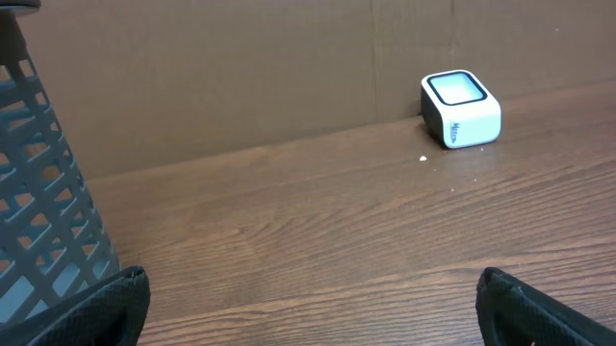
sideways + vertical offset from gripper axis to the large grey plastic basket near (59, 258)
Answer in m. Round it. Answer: left 0.18 m, then down 0.08 m
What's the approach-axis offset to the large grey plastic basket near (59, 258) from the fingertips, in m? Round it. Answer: 0.11 m
